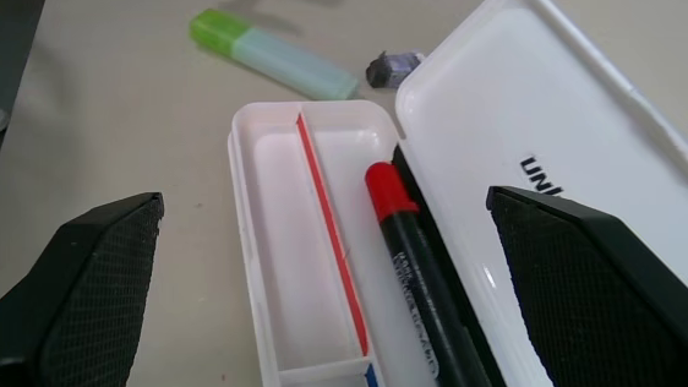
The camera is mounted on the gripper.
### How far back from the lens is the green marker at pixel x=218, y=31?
Roughly 11.6 inches

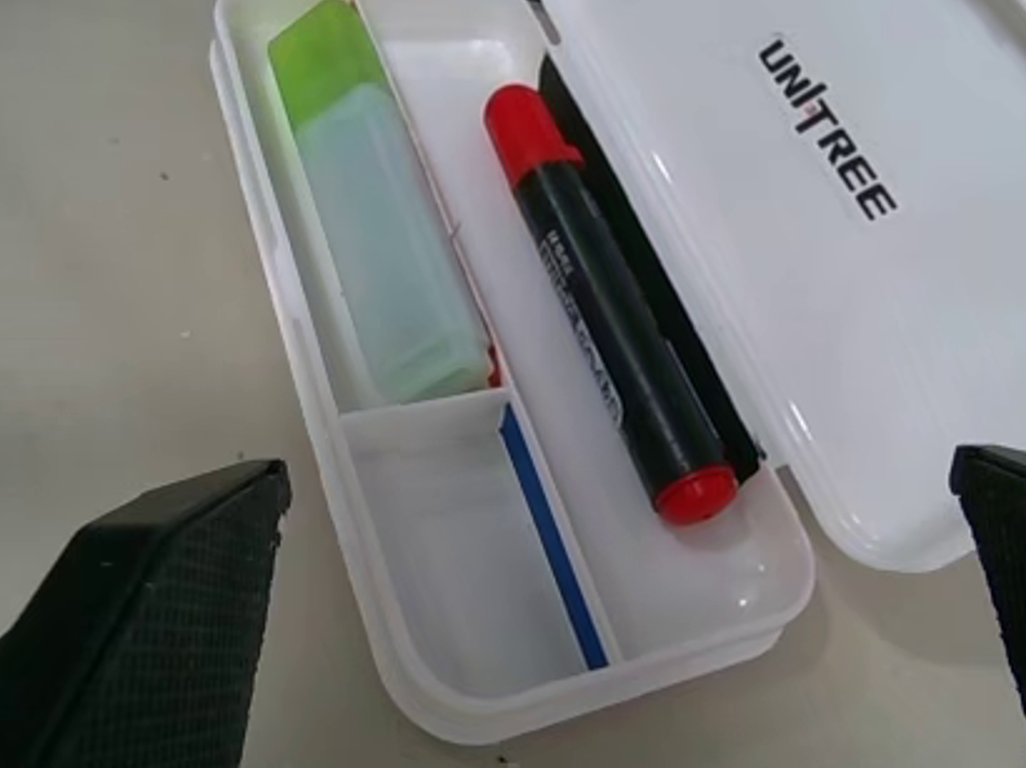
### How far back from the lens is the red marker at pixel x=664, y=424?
Roughly 7.7 inches

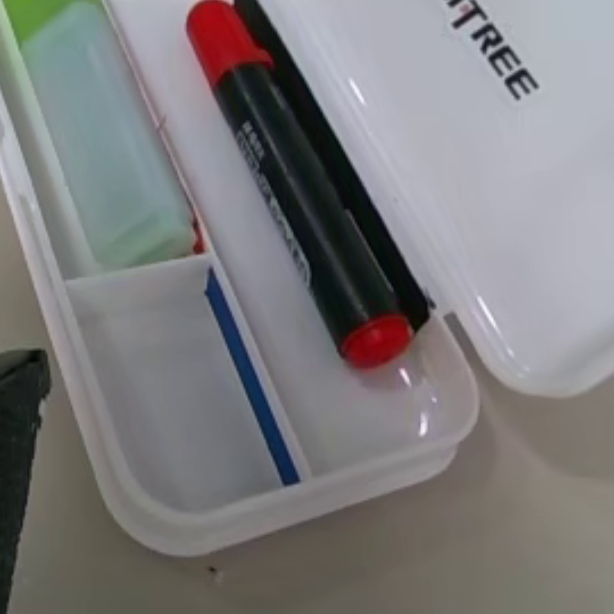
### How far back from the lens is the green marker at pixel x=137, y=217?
Roughly 8.1 inches

